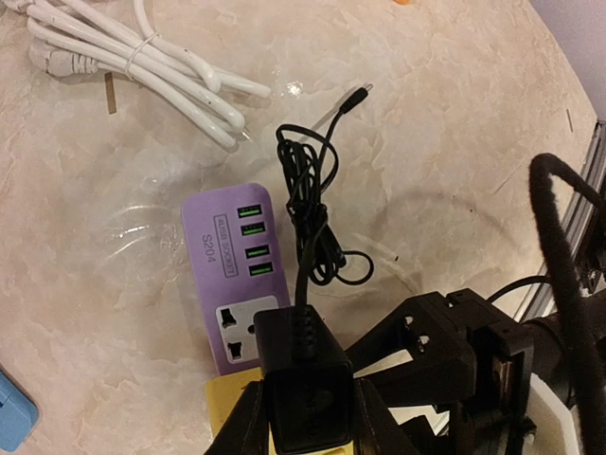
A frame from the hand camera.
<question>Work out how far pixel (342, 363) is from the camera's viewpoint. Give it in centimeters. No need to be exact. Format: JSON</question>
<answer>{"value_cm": 8}</answer>
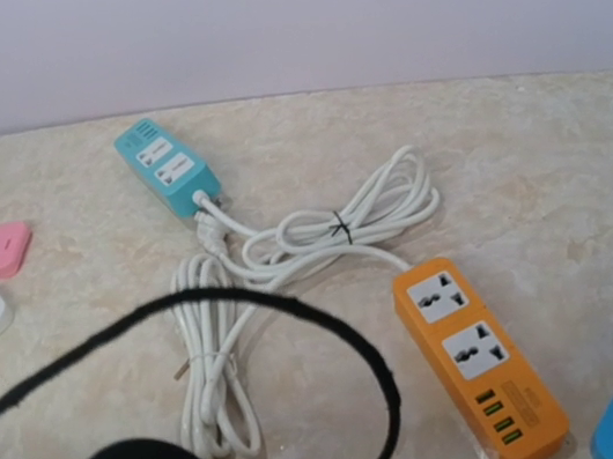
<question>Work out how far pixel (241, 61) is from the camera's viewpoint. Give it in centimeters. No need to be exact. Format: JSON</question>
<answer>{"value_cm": 63}</answer>
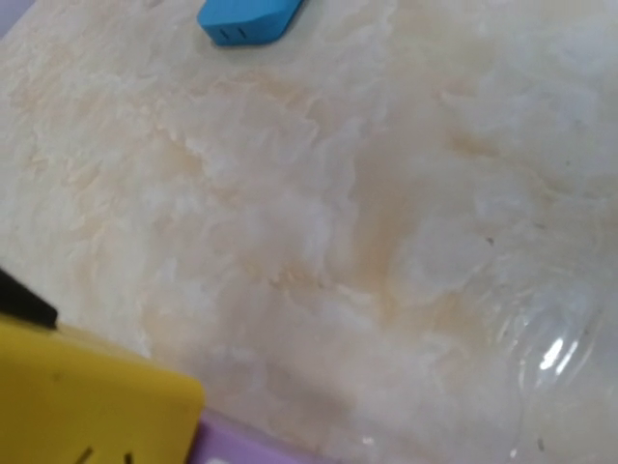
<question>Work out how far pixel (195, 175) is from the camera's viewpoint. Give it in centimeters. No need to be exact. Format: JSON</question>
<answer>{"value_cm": 21}</answer>
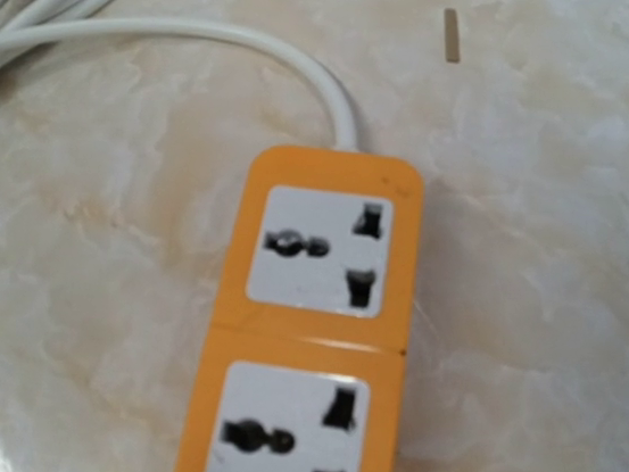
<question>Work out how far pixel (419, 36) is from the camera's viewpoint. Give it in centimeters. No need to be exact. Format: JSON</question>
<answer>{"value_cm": 22}</answer>
